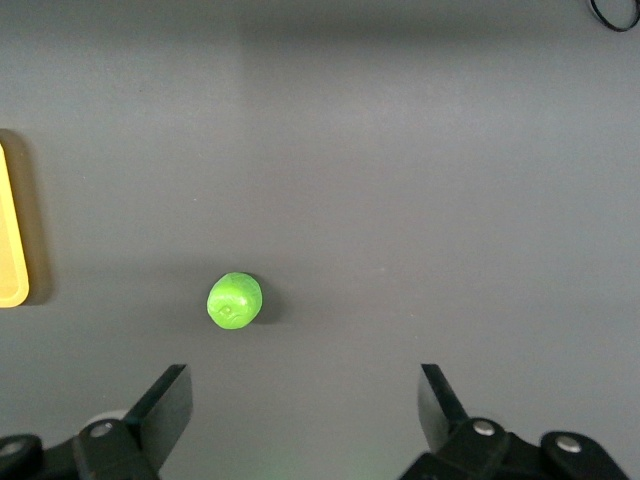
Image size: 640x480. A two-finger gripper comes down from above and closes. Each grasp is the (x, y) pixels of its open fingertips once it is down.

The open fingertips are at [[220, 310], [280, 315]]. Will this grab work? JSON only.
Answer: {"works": false, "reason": "finger_hits_object"}

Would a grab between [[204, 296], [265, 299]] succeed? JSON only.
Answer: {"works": true}

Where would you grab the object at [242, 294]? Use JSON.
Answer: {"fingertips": [[208, 283], [262, 316]]}

